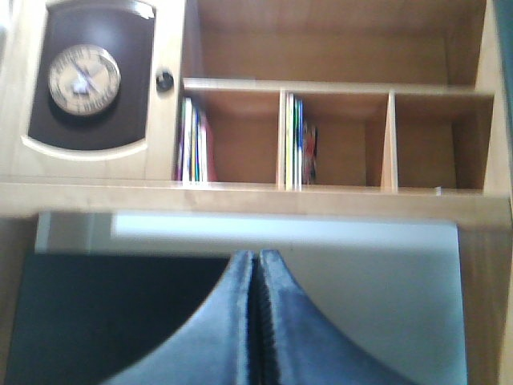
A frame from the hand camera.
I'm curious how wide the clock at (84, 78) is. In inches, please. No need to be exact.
5 in
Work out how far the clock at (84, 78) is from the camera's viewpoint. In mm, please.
751 mm
